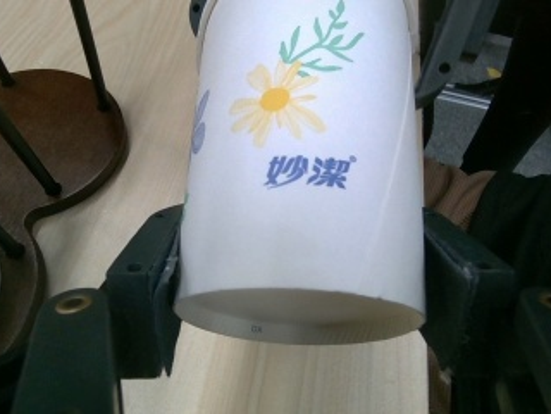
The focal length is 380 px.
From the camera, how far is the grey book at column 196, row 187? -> Not in this picture.
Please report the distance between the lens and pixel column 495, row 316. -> 6.5 centimeters.
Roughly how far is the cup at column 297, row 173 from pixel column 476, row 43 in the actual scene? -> 8.7 centimeters.
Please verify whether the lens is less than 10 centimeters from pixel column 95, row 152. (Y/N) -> N.
